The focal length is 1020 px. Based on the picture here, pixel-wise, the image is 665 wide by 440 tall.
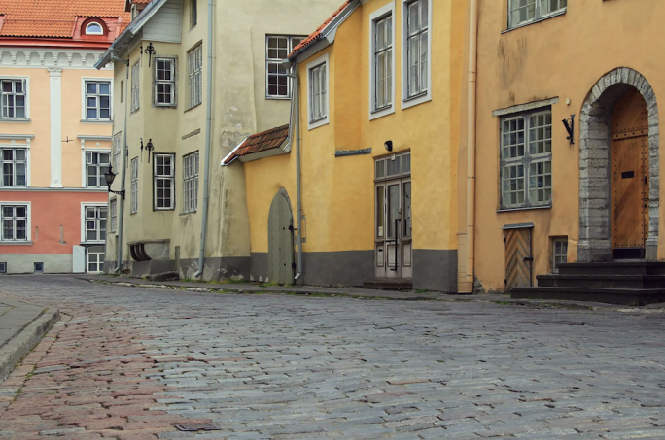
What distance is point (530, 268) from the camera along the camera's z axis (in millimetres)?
17341

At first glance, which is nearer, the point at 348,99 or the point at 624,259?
the point at 624,259

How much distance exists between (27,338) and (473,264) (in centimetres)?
1024

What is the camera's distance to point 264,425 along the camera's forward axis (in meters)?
5.92

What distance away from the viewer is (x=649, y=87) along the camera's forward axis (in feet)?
49.3

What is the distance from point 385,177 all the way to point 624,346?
12.8 meters

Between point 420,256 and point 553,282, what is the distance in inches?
163

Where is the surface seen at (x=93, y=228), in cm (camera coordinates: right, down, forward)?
(-1151, 42, 4929)

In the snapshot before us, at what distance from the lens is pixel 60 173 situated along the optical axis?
161 feet

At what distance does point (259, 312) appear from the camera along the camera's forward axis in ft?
47.6

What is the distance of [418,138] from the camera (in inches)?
791

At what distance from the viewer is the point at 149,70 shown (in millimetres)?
32628

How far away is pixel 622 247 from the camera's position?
1606cm

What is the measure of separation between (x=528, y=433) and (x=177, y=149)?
1107 inches

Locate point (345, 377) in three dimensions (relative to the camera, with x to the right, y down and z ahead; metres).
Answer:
(0.10, 1.18, 7.66)

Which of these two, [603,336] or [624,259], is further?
[624,259]

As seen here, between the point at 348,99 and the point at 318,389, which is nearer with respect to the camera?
the point at 318,389

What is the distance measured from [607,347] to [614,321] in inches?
120

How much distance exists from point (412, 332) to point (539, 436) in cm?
544

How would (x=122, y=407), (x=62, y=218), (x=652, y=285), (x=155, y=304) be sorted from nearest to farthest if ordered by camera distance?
(x=122, y=407) < (x=652, y=285) < (x=155, y=304) < (x=62, y=218)

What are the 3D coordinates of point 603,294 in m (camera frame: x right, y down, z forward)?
(3.88, 1.07, 14.65)

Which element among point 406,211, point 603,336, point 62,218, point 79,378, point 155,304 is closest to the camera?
point 79,378

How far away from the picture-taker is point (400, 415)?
6.11 m
